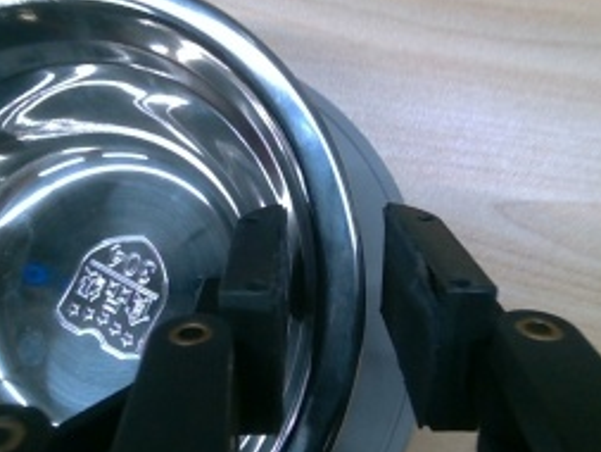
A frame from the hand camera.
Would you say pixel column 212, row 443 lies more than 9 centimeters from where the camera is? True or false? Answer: false
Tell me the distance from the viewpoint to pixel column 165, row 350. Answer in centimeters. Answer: 6.5 centimeters
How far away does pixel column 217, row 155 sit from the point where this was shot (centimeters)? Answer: 12.3 centimeters
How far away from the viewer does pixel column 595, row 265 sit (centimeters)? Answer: 13.7 centimeters
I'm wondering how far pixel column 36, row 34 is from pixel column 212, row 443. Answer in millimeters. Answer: 95 millimeters
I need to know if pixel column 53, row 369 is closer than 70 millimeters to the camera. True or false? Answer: false
